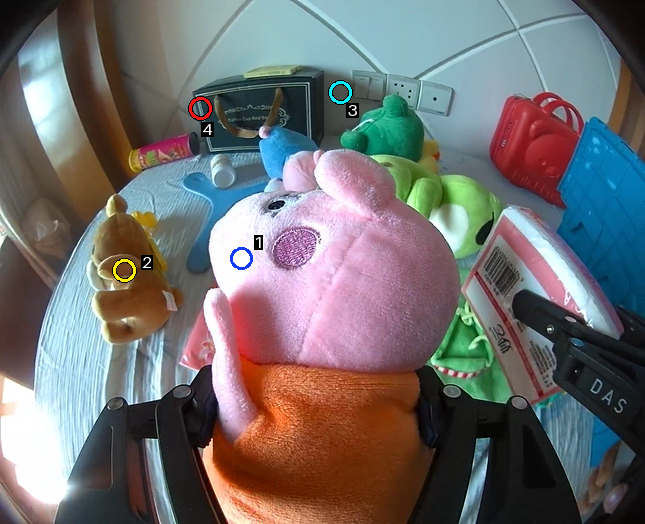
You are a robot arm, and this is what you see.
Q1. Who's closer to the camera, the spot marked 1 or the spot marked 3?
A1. The spot marked 1.

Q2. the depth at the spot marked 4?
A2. 0.424 metres.

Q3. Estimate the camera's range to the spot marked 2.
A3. 0.214 metres.

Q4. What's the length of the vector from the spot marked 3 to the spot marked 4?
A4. 0.336 metres.

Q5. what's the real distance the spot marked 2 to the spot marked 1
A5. 0.221 metres.

